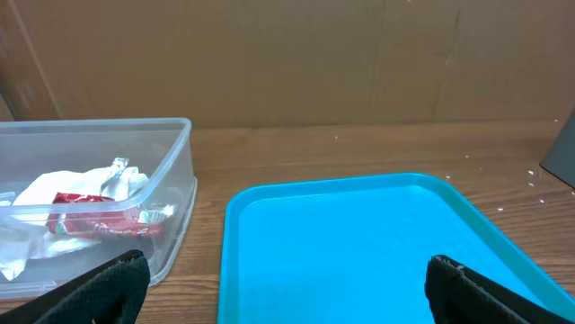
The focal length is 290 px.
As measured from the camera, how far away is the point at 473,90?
60.2 cm

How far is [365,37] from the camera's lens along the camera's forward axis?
53.7 cm

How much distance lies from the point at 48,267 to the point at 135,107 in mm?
388

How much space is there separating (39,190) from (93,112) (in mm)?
313

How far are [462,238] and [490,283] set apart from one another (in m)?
0.302

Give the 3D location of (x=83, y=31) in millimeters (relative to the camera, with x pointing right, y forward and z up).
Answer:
(-365, 513, 232)

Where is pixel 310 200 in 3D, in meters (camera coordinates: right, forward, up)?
(0.029, 0.394, -0.050)

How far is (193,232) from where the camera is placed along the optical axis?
347 millimetres

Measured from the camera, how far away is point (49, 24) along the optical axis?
0.505 meters

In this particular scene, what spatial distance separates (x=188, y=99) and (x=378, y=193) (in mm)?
409

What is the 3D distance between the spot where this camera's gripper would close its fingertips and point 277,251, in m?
0.229

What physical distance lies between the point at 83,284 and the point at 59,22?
623 mm

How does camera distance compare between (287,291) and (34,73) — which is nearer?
(287,291)

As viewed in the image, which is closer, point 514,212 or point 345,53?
point 514,212

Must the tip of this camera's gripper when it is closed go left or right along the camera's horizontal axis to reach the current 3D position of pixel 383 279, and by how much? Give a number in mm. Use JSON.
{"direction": "right", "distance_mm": 93}

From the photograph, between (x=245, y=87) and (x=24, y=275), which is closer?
(x=24, y=275)

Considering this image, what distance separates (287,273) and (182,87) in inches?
17.00

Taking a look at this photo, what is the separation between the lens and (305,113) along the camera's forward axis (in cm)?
61.1

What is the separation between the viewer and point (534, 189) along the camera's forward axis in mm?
414

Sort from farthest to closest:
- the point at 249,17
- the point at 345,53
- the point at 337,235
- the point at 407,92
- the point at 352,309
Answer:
1. the point at 407,92
2. the point at 345,53
3. the point at 249,17
4. the point at 337,235
5. the point at 352,309

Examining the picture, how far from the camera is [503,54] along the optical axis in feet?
1.863

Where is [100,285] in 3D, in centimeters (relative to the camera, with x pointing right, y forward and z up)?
(-4.7, 7.2, -3.0)

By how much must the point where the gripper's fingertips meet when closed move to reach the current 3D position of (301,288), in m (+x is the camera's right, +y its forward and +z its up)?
(0.013, 0.181, -0.085)

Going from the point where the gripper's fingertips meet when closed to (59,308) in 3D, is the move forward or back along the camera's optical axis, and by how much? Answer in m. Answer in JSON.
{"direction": "back", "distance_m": 0.036}

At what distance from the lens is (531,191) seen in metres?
0.410

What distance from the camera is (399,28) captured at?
20.92 inches

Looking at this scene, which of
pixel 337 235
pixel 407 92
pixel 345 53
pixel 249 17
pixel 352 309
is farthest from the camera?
pixel 407 92
